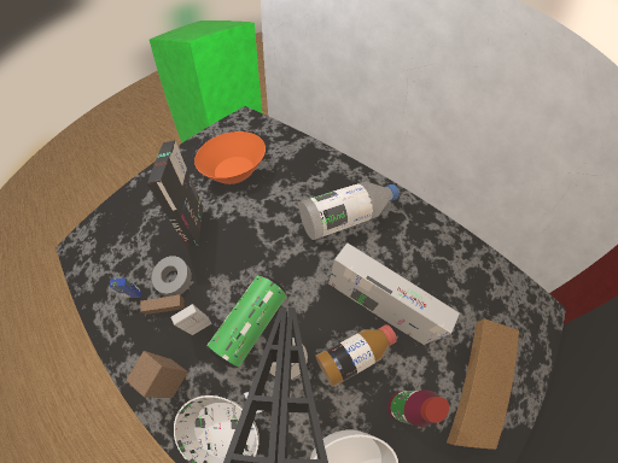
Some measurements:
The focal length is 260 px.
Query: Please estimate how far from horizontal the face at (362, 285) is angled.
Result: 89°
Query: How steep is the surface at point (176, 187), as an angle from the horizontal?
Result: 90°
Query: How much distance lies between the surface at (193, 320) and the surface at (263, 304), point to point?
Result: 0.10 m
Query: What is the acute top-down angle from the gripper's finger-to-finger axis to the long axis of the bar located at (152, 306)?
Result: 15°
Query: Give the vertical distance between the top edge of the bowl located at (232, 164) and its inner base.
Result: 0.05 m
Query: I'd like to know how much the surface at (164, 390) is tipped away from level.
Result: 90°
